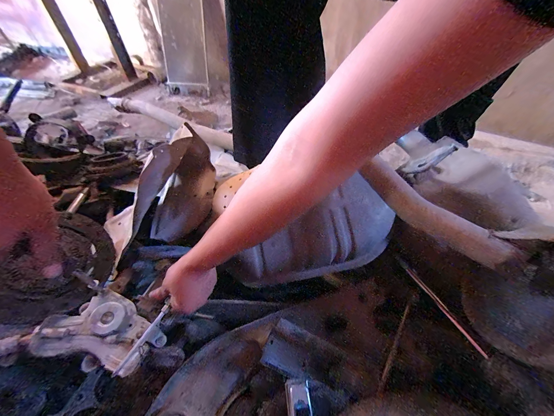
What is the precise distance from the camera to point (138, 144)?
1253mm

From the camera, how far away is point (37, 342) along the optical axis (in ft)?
1.047

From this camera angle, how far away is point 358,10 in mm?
548

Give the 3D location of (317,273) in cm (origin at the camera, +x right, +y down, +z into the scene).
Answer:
(8.6, 13.8, 49.4)

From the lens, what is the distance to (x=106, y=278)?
426 mm

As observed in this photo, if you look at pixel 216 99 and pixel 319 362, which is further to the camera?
pixel 216 99

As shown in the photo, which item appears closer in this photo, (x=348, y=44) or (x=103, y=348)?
(x=103, y=348)

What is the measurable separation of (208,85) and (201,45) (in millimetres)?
247

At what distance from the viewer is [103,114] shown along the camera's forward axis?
1.609 m

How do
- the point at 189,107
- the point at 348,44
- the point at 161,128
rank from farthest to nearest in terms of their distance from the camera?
the point at 189,107
the point at 161,128
the point at 348,44

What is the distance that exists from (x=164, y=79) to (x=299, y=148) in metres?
2.144

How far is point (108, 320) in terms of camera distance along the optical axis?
0.346m

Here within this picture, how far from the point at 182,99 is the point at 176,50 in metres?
0.352

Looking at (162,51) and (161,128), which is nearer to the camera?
(161,128)

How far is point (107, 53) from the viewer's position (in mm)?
2075

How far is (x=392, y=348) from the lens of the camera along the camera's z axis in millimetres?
416

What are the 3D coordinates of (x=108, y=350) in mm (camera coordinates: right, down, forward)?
(-242, 204, 336)

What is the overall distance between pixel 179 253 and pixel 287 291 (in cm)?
22.5

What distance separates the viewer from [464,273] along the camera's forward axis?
17.46 inches

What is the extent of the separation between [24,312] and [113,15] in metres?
2.142

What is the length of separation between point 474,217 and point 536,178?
1227mm

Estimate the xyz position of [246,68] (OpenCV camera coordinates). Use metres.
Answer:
(-0.041, -0.186, 0.311)

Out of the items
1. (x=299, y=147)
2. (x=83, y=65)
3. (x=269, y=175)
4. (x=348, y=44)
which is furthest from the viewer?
(x=83, y=65)
